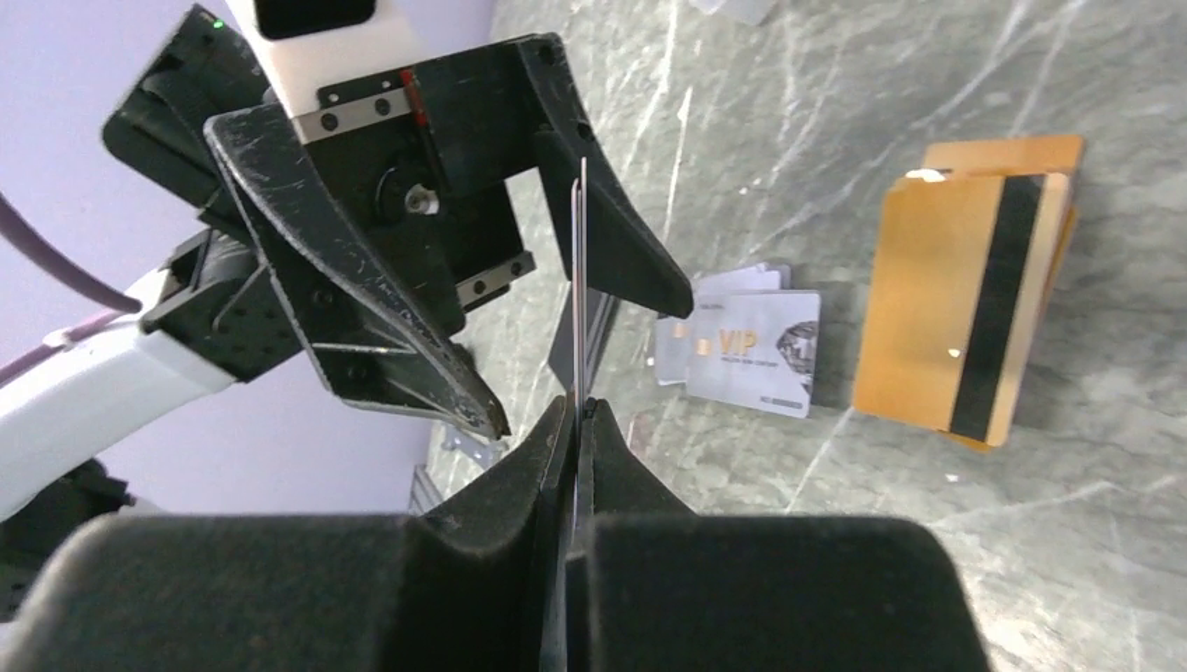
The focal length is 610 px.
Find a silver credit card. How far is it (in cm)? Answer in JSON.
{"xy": [756, 328], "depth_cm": 28.9}
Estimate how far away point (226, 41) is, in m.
0.241
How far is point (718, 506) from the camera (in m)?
0.319
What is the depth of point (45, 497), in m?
0.376
